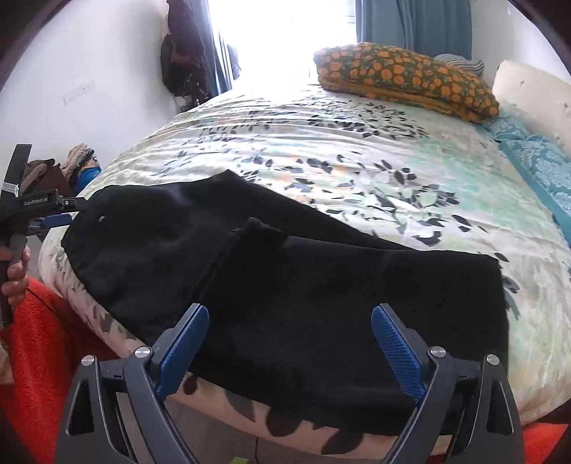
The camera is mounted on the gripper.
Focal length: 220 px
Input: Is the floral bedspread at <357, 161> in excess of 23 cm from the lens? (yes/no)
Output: yes
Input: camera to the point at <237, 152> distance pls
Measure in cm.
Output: 43.0
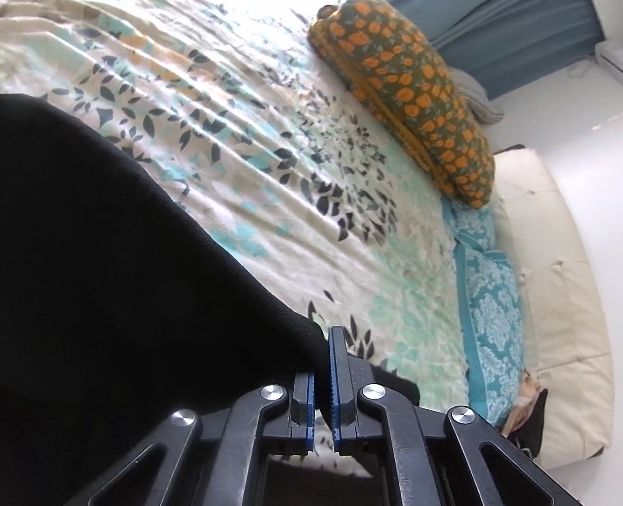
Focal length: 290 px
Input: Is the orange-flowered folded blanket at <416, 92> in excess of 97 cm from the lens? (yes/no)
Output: no
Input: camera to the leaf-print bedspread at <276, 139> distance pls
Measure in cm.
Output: 44.8
